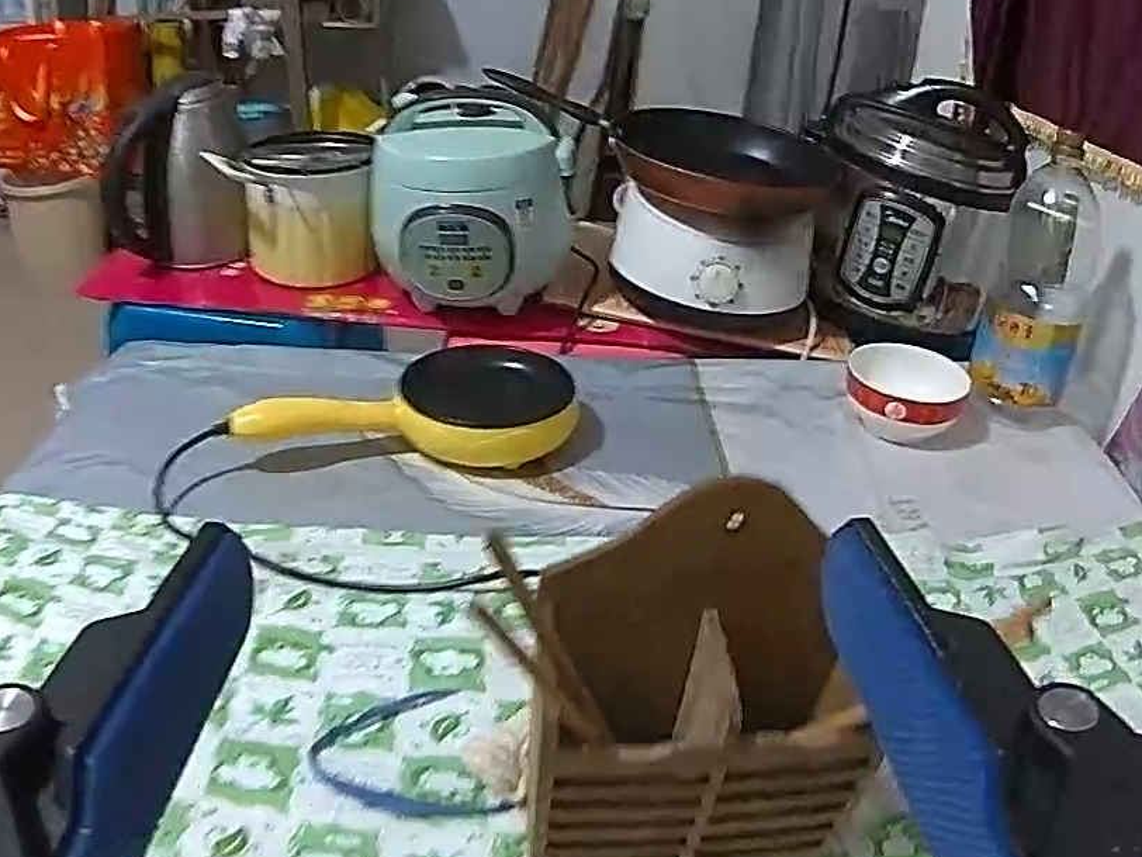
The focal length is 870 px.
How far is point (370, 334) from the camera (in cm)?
92.0
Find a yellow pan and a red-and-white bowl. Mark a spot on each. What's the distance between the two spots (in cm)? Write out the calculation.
Yellow pan: pixel (470, 404), depth ≈ 68.9 cm
Red-and-white bowl: pixel (907, 391), depth ≈ 72.6 cm
Offset in the image plane ≈ 38.5 cm
Depth offset = 72.6 − 68.9 = 3.7 cm
Distance = √(offset in the image plane² + depth offset²) = √(38.5² + 3.7²) = 38.7 cm
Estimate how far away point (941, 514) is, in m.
0.634
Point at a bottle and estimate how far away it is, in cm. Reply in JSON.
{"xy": [1033, 321], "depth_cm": 73.0}
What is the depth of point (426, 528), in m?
0.598
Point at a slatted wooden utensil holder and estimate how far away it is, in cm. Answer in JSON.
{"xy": [650, 811], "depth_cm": 30.6}
